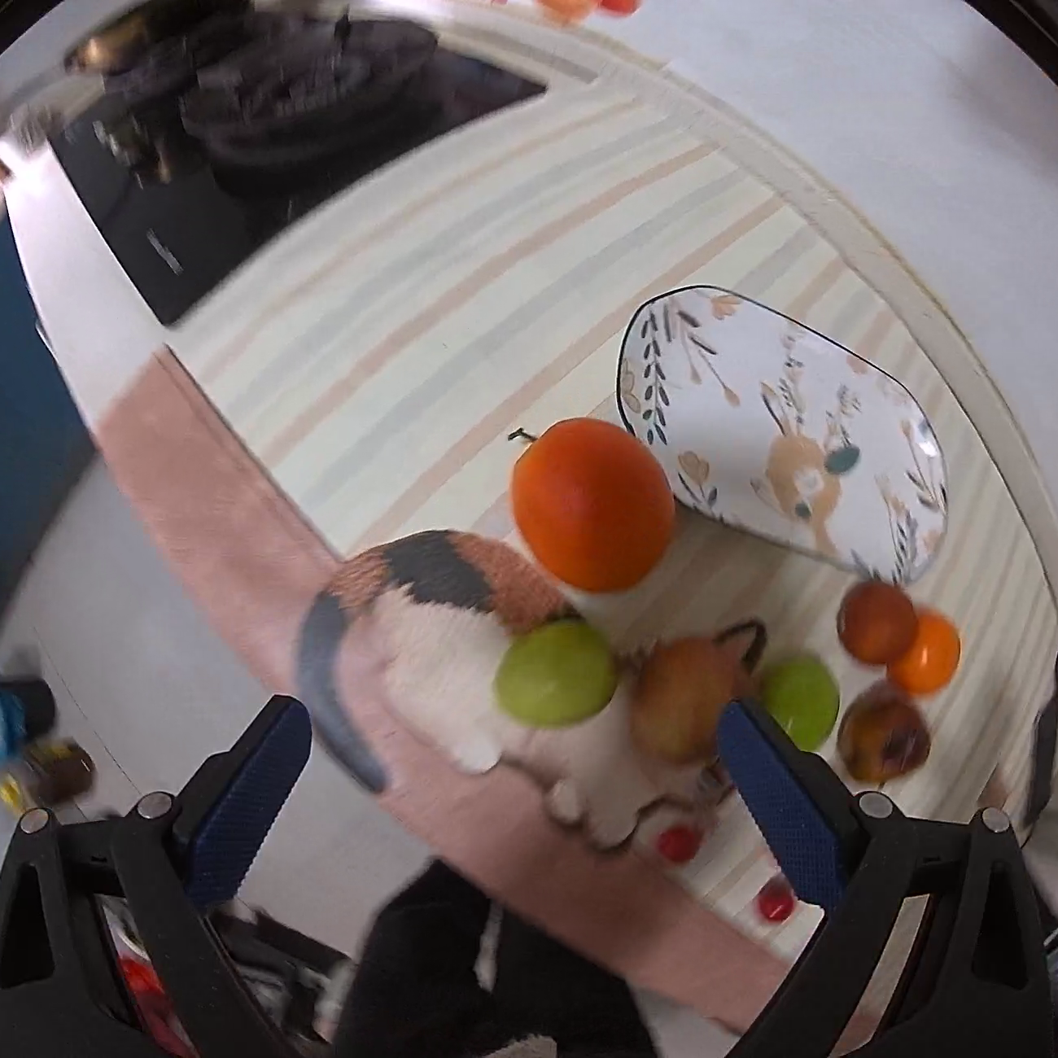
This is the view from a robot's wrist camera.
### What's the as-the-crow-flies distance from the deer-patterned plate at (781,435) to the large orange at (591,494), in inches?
6.6 in

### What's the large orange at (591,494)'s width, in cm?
7.9 cm

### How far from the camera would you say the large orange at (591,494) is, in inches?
8.3 in

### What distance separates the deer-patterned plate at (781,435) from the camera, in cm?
28.6 cm

